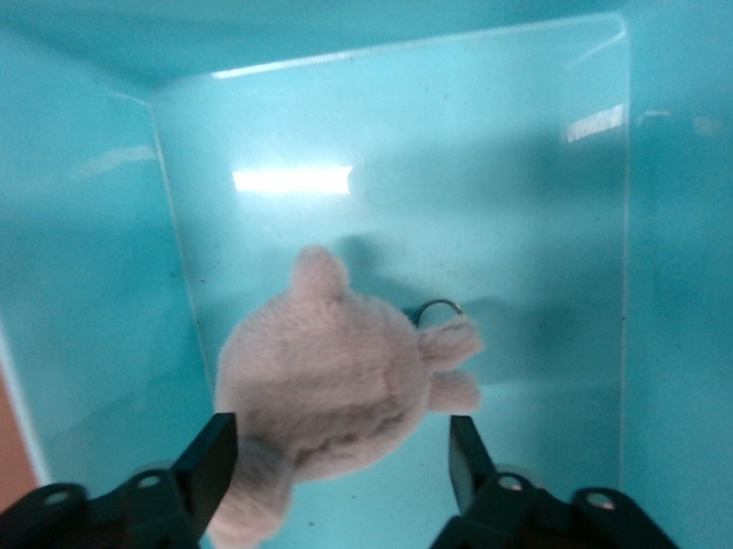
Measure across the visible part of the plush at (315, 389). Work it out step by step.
Actual size ~ 6.8 cm
Edges: (262, 305), (363, 466)
Apparent size = sqrt((363 - 262)**2 + (466 - 305)**2) = 190 px
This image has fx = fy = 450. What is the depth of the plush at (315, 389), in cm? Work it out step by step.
Distance = focal length * actual size / apparent size = 450 * 6.8 / 190 = 16.1 cm
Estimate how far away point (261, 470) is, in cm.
14.3
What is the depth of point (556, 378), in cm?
22.3
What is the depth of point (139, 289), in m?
0.20
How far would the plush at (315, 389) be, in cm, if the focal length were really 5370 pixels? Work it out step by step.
Distance = focal length * actual size / apparent size = 5370 * 6.8 / 190 = 192.2 cm
